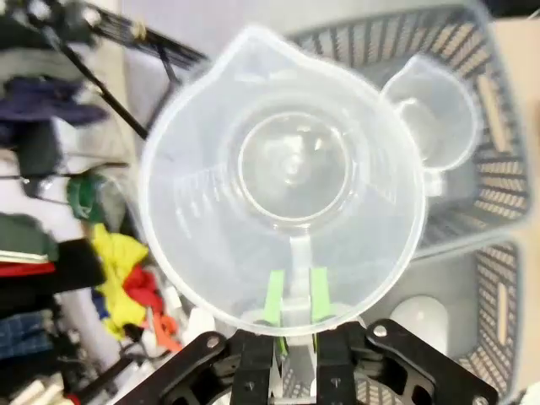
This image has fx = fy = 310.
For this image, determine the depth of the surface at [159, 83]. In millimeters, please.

1374 millimeters.

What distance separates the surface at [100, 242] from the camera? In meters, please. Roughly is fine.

1.30 meters.

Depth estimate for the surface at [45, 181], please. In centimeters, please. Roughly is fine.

120 centimeters.

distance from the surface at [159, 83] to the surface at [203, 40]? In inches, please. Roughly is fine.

12 inches.

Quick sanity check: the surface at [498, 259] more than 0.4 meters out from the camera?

No.

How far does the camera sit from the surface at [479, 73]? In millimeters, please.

244 millimeters.

